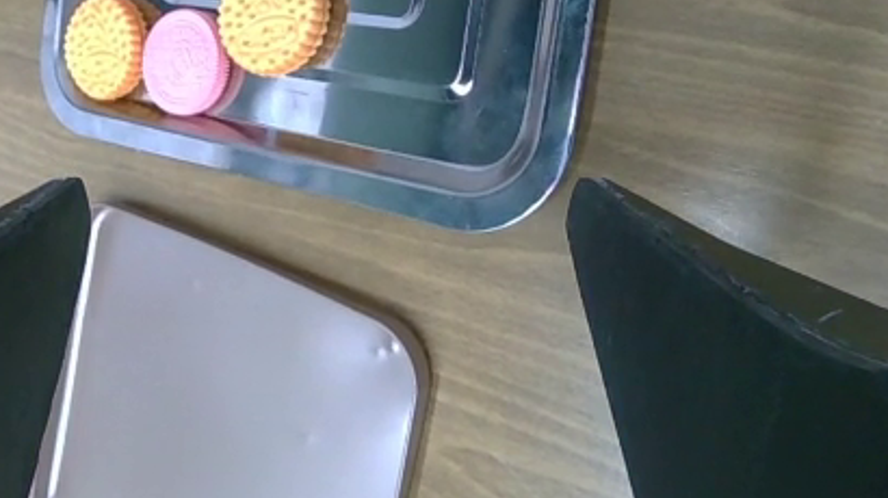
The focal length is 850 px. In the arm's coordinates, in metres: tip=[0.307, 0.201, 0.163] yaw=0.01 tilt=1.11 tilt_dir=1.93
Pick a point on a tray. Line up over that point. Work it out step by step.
Tray: at (533, 169)
Going straight down, the gripper lands at: (585, 221)
Error right in the image ≈ -0.013 m
Error up in the image ≈ 0.016 m
Image right, in the arm's axes = (cos(yaw), sin(yaw)) = (cos(0.01), sin(0.01)) = (1.000, 0.010)
Image up, in the arm's axes = (-sin(yaw), cos(yaw)) = (-0.010, 1.000)
Move = error right · image right + error up · image up = -0.013 · (1.000, 0.010) + 0.016 · (-0.010, 1.000) = (-0.013, 0.016) m
Goal = tip + move = (0.307, 0.201) + (-0.013, 0.016) = (0.294, 0.217) m
Distance to move = √((-0.013)² + 0.016²) = 0.021 m
Already lined up (within 0.02 m)? 0.021 ≥ 0.02, so no
